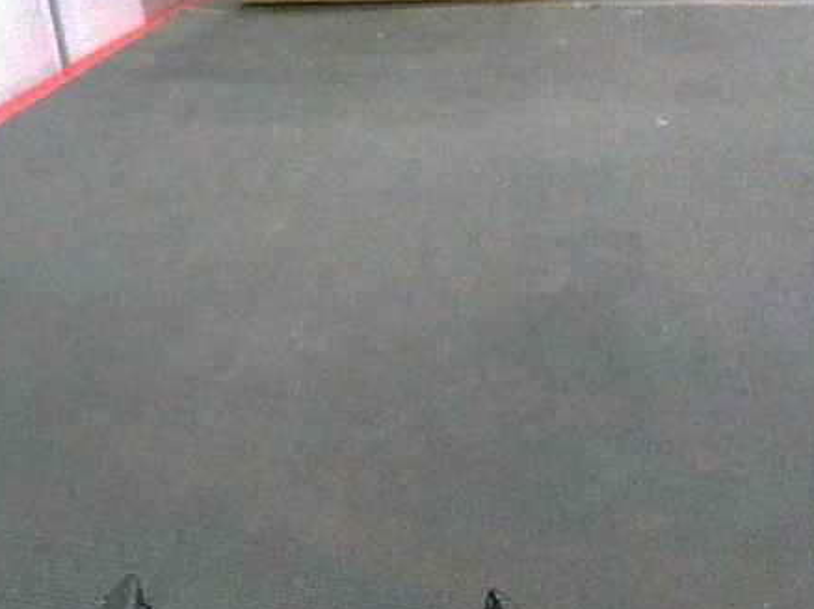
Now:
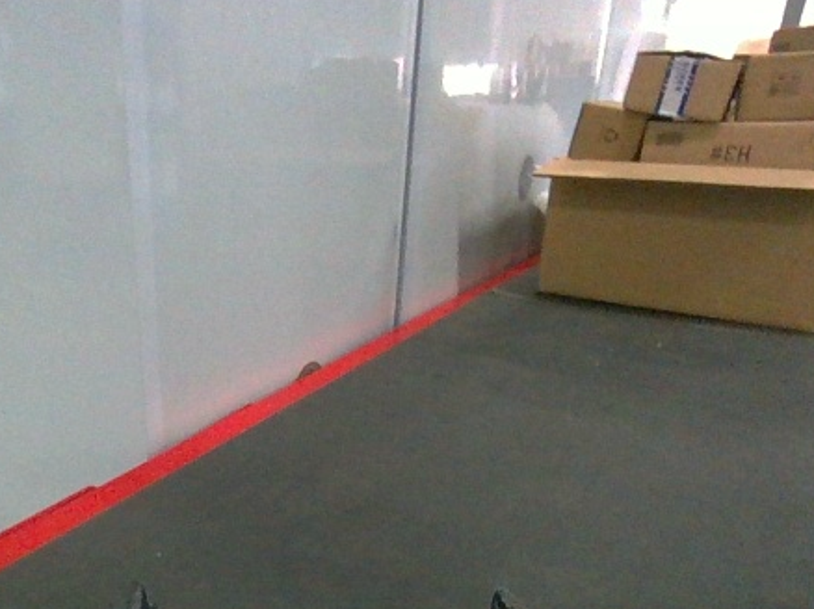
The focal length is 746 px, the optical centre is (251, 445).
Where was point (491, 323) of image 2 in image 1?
[183, 45]
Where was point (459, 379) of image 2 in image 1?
[139, 112]
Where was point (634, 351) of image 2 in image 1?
[353, 46]
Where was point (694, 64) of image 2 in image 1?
out of view
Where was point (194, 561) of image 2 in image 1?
out of view
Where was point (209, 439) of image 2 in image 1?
out of view
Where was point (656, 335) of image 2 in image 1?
[377, 25]
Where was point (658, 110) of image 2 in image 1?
out of view
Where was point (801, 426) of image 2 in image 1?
[543, 90]
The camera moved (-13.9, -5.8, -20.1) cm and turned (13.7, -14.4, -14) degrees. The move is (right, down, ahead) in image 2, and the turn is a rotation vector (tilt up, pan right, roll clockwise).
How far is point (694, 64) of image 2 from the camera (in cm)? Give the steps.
Same point in image 1: out of view, so can't triangulate
Depth ≈ 120.1 cm
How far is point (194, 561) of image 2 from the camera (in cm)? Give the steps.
Same point in image 1: out of view, so can't triangulate
Depth ≈ 63.0 cm
